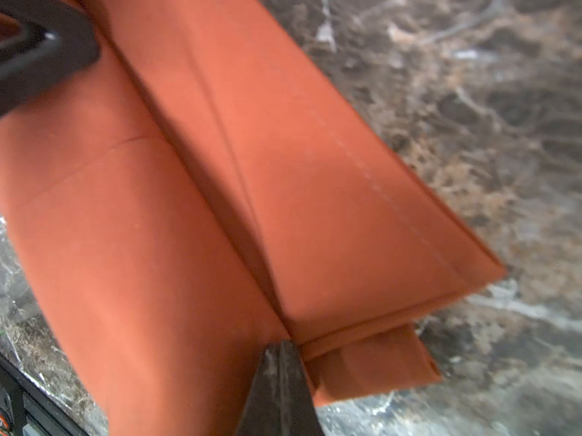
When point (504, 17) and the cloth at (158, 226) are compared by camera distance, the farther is the cloth at (158, 226).
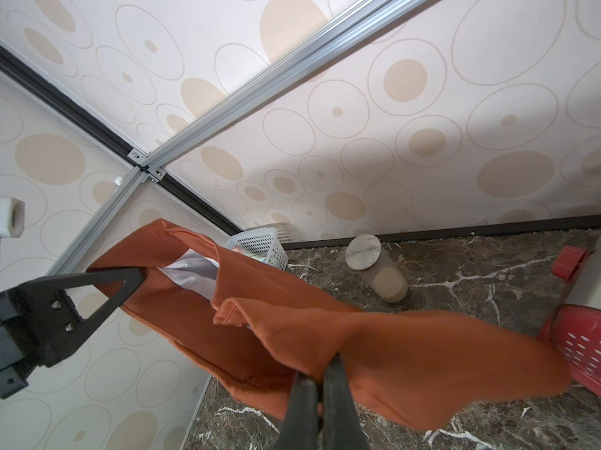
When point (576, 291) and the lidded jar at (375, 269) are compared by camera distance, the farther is the lidded jar at (375, 269).
